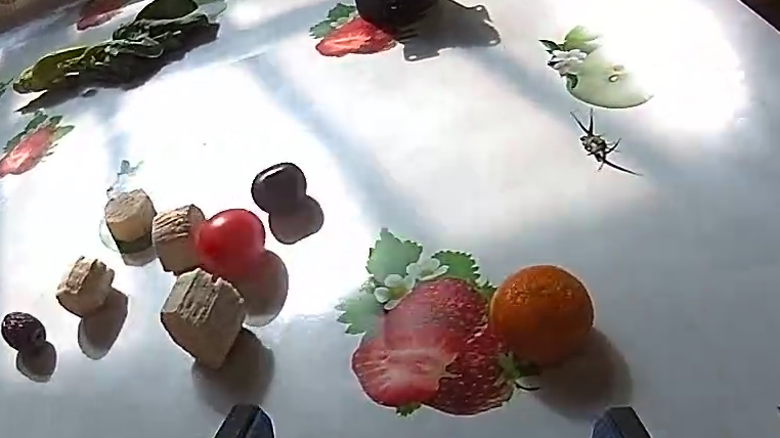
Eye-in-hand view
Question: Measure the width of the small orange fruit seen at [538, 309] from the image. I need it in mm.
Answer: 32

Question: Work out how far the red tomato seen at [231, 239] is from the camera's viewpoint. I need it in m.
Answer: 0.248

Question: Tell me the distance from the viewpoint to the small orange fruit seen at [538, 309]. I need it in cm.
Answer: 19.4

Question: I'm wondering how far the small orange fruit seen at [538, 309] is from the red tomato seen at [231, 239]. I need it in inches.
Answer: 5.1

